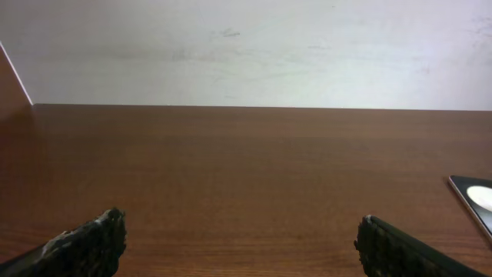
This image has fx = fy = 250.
**Question:** Suppose you drive the end effector forward by 300 mm. Would you still come up short of the phone at pixel (476, 199)?
**Answer:** No

**Question:** In the left-right direction, how far is the phone at pixel (476, 199) from the fingers?
**Answer:** 314 mm right

